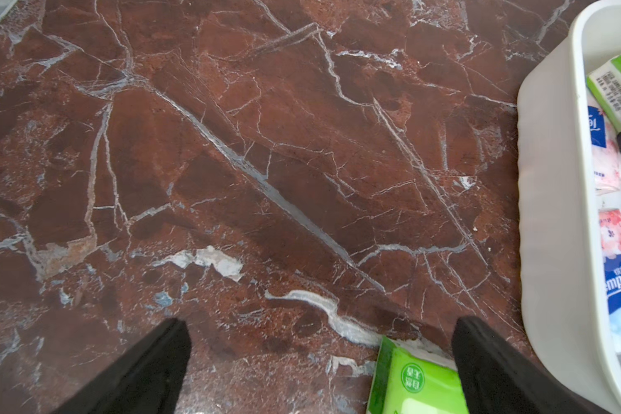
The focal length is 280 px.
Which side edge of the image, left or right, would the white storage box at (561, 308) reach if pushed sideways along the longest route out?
left
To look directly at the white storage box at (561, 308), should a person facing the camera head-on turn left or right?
left
